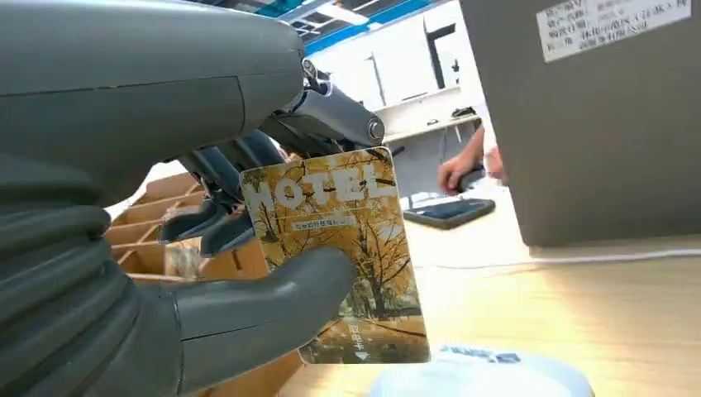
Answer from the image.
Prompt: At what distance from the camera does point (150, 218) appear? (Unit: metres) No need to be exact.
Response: about 0.30 m

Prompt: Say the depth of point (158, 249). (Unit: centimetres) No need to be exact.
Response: about 24 cm

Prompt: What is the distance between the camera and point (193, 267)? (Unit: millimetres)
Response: about 204 mm

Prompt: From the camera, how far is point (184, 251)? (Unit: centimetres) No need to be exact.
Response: about 21 cm

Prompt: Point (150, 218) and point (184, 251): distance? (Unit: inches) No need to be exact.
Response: about 5 in

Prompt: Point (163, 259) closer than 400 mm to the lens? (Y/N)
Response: Y

